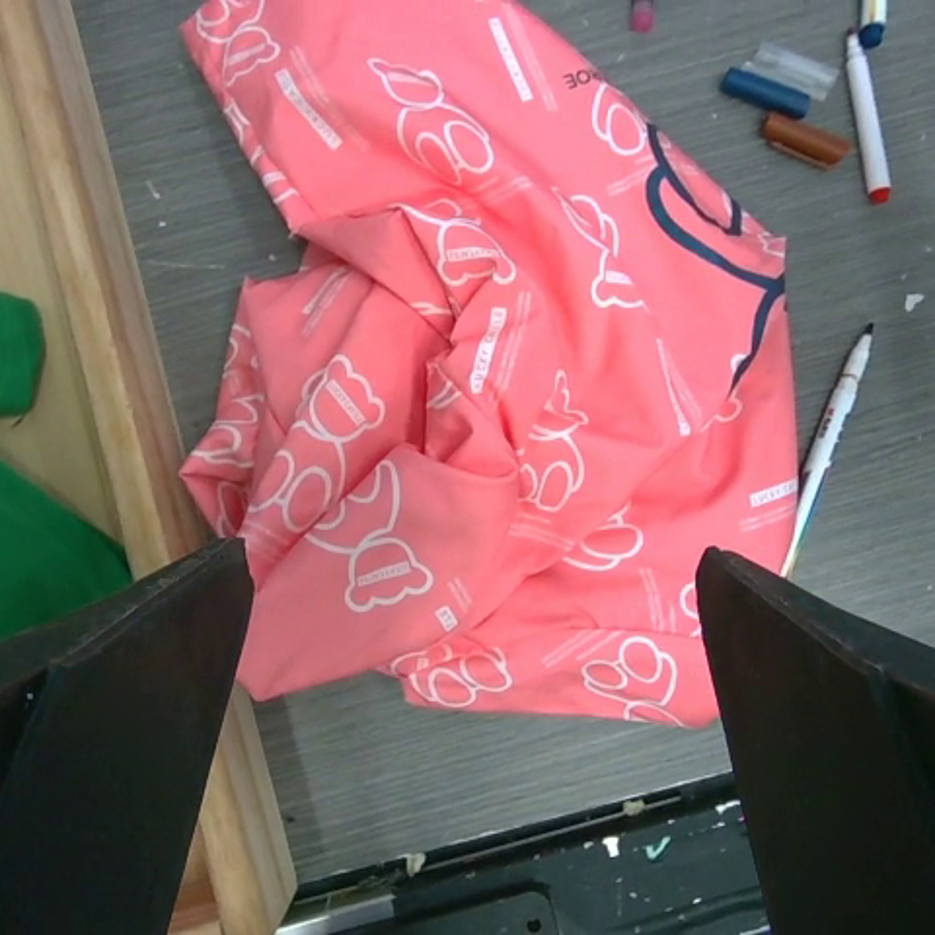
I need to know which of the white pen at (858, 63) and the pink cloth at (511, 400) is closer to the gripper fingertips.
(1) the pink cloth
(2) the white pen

1

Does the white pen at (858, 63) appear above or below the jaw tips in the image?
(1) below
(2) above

2

